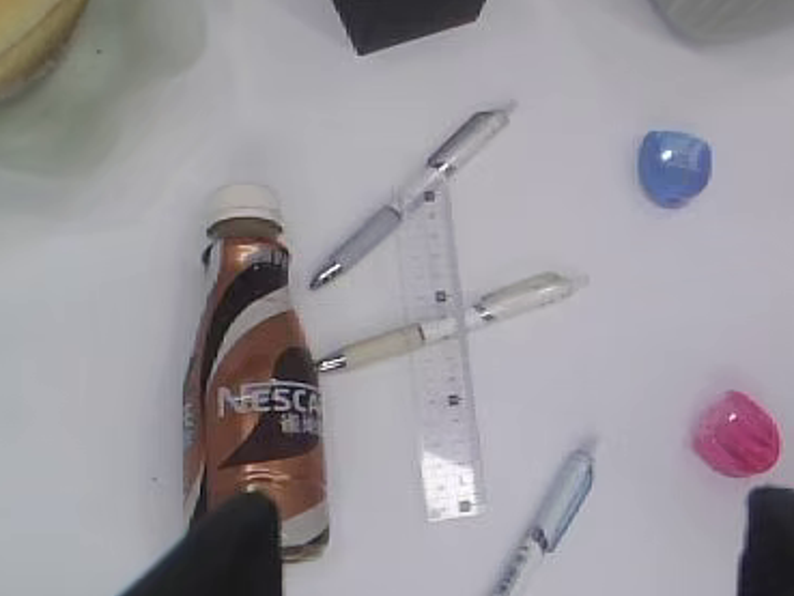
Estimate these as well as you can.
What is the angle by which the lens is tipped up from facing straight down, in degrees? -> 19°
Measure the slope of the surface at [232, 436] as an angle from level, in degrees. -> 23°
